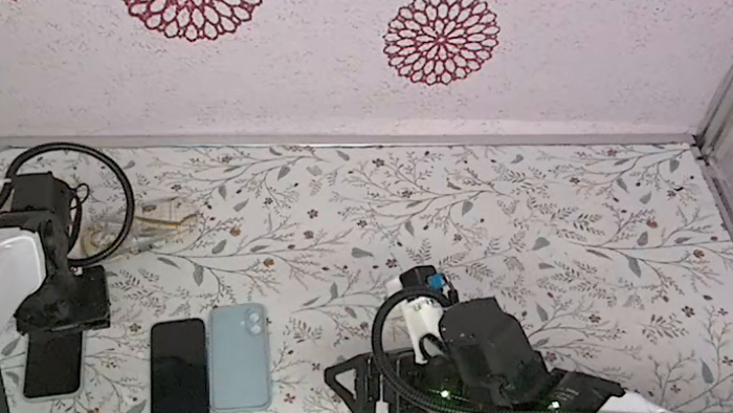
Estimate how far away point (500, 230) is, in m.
1.136
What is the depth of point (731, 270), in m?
1.087
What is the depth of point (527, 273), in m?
1.086
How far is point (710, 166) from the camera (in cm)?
127.4
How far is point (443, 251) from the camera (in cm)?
111.0
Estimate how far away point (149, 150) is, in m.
1.227
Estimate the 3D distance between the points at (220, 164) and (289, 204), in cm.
13.7
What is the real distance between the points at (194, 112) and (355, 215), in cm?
31.5
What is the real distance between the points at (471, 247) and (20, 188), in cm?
61.8
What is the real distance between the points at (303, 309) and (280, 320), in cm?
3.4
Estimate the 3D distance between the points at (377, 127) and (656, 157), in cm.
44.1
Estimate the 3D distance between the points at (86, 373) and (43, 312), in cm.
17.5
